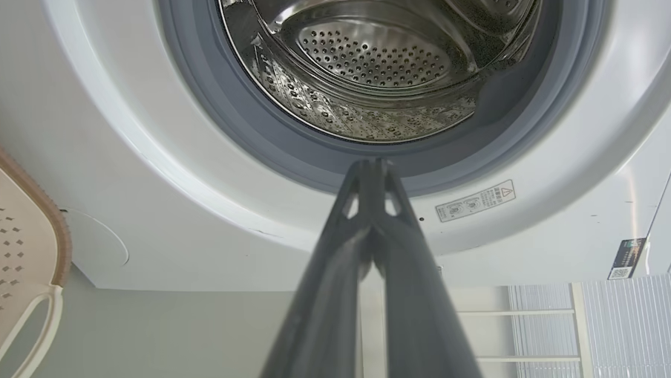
(1) What's the distance from my viewpoint to the spot at <289, 197>, in centimetres?
Solution: 41.0 centimetres
(2) distance camera the drum located at <381, 26>
Use centimetres.
Solution: 63.2 centimetres
(3) camera to the spot at <18, 19> distance pls
Use centimetres.
Solution: 30.3 centimetres
(4) Find the distance between the spot at <521, 258> and the spot at <125, 181>. Use centimetres.
Solution: 42.6 centimetres
(5) Camera-to-spot at <125, 181> range, in centimetres?
Solution: 40.5 centimetres
(6) Give the 3D distance separating the spot at <18, 19> and the drum located at <381, 26>. Use centimetres.
Solution: 49.8 centimetres
(7) How far away from the viewer does the spot at <521, 258> sit, in centimetres?
Solution: 38.3 centimetres
(8) Please report the distance between the lens and the spot at <548, 99>. Use centimetres.
Solution: 28.1 centimetres
